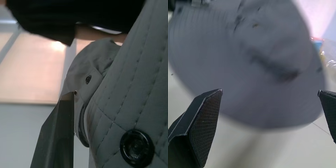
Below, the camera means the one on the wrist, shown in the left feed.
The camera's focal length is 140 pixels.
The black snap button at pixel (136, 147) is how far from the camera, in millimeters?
62 millimeters

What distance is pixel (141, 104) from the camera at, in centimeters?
6.3 centimeters

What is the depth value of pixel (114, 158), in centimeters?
6.4 centimeters

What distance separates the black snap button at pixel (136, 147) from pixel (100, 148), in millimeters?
18 millimeters

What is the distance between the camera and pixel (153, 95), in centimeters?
6.3 centimeters

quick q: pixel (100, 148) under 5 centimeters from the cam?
No

